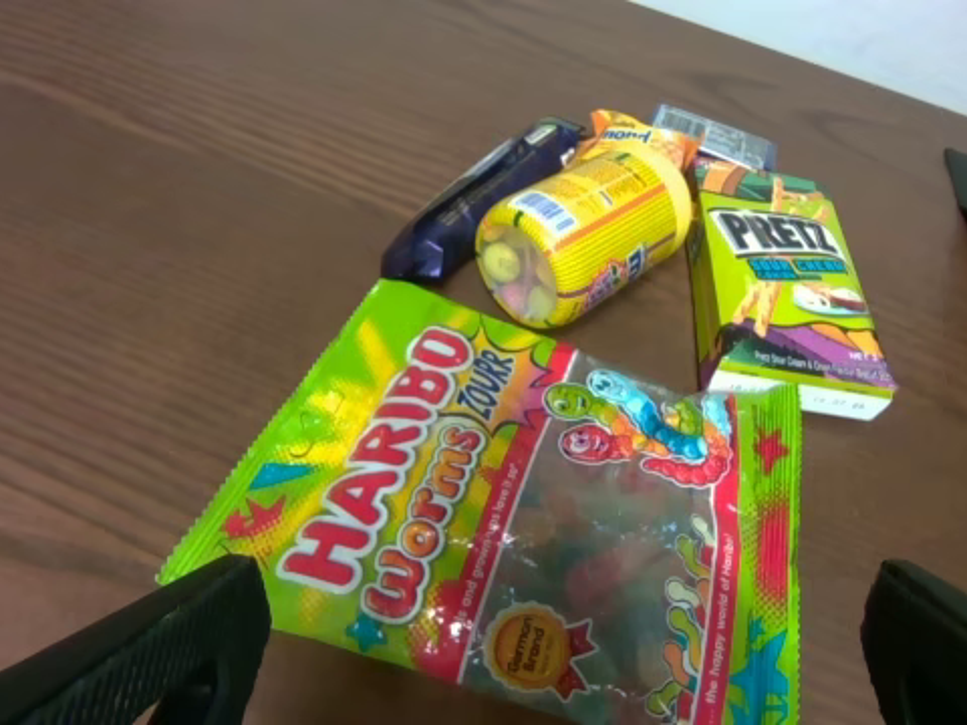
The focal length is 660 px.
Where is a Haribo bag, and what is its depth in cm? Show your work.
Location: (514, 526)
Edges: (256, 441), (796, 583)
Span in pixels = sqrt((796 - 256)^2 + (583 - 441)^2) = 558 px
Real span ≈ 18.4 cm
Distance from the camera = focal length * real span / span in pixels = 660 * 18.4 / 558 = 21.8 cm
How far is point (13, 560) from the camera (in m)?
0.19
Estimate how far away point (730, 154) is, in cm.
37.5
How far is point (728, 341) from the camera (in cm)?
26.8
